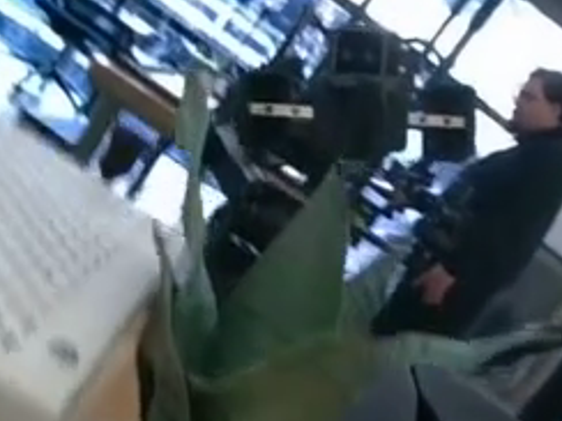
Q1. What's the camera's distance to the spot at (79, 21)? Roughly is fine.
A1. 4.4 m

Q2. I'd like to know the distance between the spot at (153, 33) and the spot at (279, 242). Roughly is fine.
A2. 4.3 m

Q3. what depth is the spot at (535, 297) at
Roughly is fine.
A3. 4.2 m

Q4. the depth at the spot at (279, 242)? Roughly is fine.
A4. 0.3 m

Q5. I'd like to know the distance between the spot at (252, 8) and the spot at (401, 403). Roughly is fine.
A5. 4.5 m

